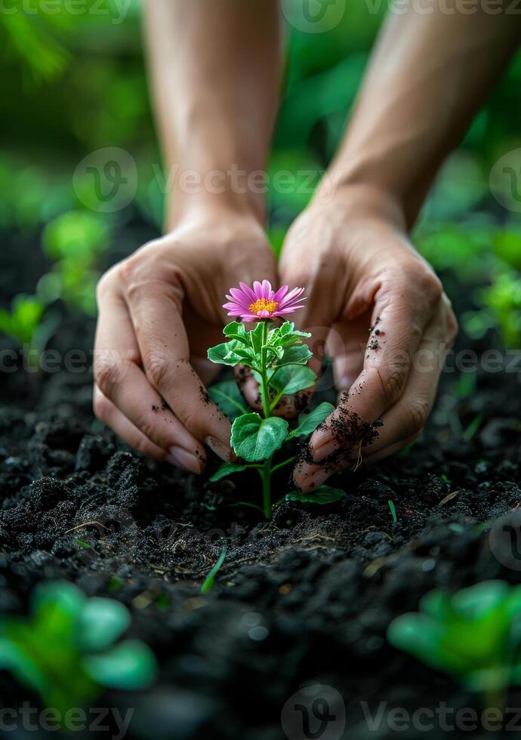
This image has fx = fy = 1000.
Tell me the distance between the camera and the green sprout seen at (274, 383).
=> 0.587 metres
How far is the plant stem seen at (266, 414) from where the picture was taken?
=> 0.575 metres
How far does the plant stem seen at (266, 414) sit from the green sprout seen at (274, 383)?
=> 0.022 metres
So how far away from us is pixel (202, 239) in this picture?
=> 0.657 metres
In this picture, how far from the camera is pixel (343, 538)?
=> 0.548 metres
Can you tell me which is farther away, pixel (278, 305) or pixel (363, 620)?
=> Pixel (278, 305)
